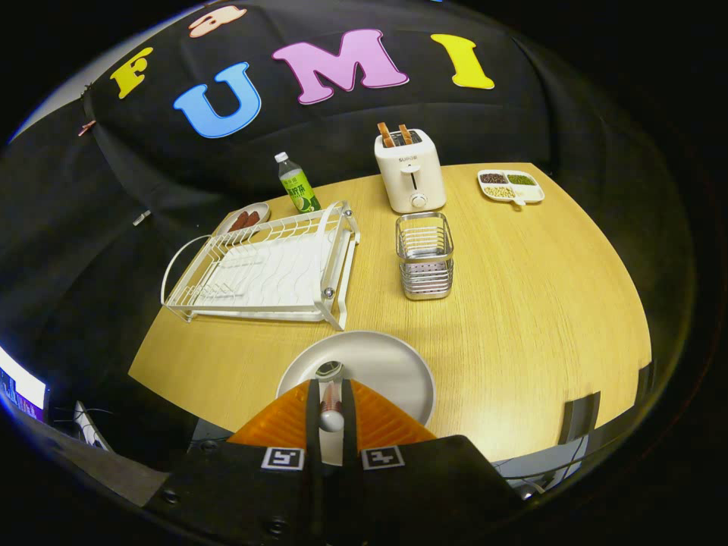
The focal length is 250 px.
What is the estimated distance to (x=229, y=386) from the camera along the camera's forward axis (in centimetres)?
32.0

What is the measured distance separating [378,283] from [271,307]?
0.562 feet

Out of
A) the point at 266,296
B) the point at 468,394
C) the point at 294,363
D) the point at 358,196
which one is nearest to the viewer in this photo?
the point at 468,394

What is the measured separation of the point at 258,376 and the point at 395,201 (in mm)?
445

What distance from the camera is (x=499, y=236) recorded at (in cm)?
39.8

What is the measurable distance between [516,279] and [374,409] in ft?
1.071

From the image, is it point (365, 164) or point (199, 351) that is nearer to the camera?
point (199, 351)

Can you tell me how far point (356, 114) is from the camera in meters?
0.594

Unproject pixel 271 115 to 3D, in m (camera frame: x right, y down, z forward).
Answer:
(-0.259, -0.562, 0.576)

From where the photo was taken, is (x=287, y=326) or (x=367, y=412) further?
(x=287, y=326)

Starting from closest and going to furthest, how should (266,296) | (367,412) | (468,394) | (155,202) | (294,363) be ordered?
(367,412), (468,394), (294,363), (266,296), (155,202)

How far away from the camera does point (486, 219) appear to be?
0.437m

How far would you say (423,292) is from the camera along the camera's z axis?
0.337 metres

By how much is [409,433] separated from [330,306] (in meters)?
0.289

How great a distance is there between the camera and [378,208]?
557 mm

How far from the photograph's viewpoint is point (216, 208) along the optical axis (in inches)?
34.06

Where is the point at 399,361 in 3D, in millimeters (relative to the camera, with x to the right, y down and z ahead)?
(45, 120, 279)

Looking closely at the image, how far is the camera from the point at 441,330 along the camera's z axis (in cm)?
30.8

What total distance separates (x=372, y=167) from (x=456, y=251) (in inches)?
19.80

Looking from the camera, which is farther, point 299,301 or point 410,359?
point 299,301

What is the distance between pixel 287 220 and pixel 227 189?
0.523 meters

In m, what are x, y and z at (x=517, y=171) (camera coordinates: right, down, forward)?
(0.405, -0.298, 0.498)

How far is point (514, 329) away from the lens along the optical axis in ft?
0.900
